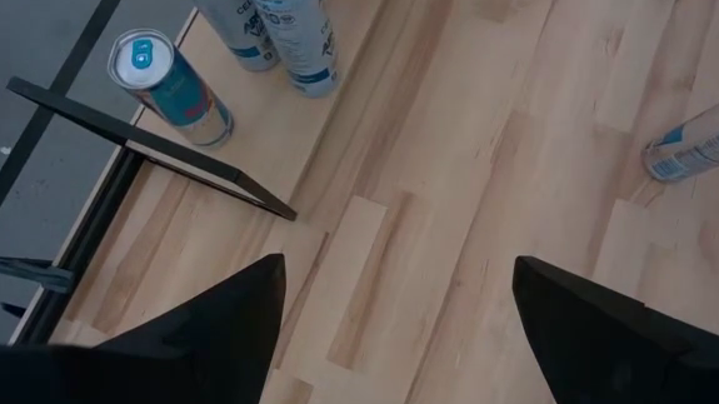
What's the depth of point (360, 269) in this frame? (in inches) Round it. About 17in
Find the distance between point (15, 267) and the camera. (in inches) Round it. About 17in
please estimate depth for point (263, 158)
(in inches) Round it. About 17in
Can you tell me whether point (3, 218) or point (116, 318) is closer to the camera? Point (116, 318)
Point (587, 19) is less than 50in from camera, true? Yes
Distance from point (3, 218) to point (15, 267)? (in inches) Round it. About 52in
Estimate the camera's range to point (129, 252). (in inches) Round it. About 18in
